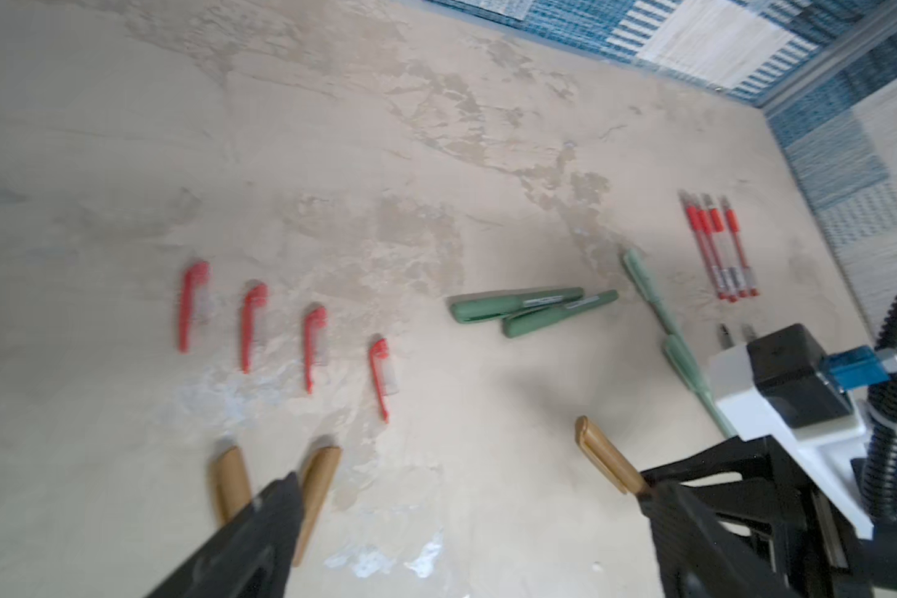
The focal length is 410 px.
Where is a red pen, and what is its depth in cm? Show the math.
Pixel: (730, 215)
Opposite edges: (726, 196), (753, 295)
Apparent size = √((753 - 726)² + (295 - 196)²) = 103 px
Actual size ≈ 13.8 cm
Distance = focal length × actual size / apparent size = 410 × 13.8 / 103 = 54.9 cm
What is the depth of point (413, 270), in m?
0.324
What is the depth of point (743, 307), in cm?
51.2
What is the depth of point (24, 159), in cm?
23.9
